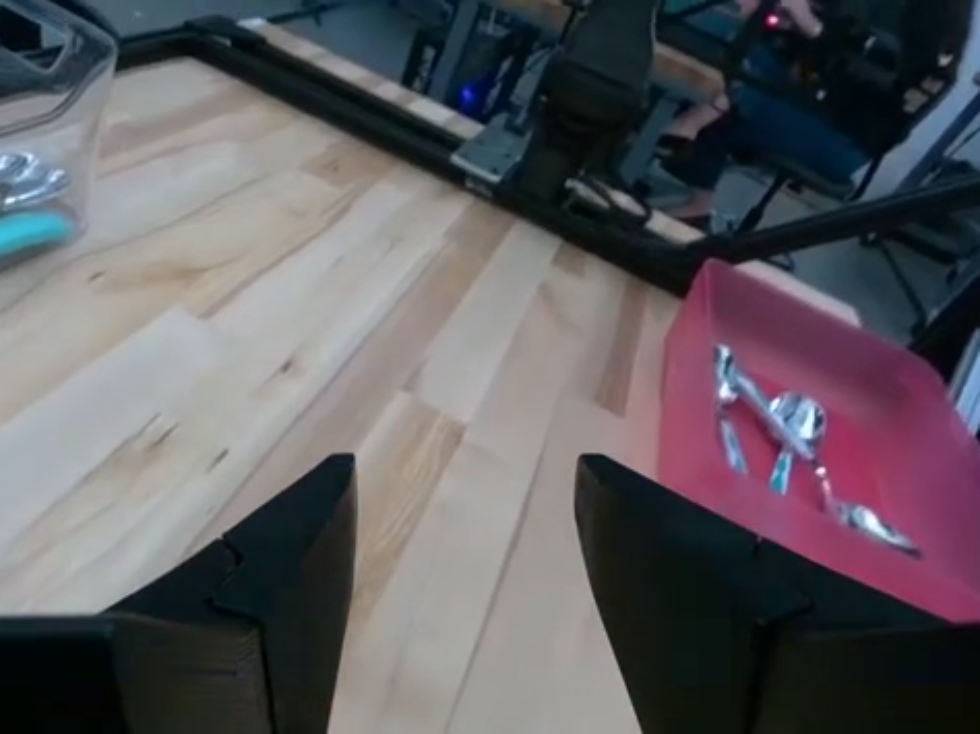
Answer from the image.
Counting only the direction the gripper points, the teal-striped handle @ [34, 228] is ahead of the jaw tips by 26.6 cm.
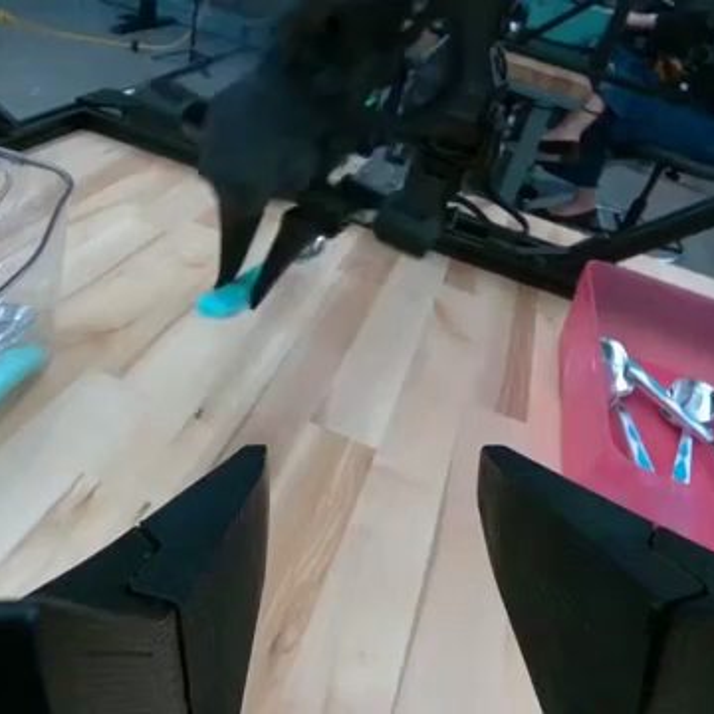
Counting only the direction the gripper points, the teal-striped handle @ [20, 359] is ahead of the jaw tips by 25.1 cm.
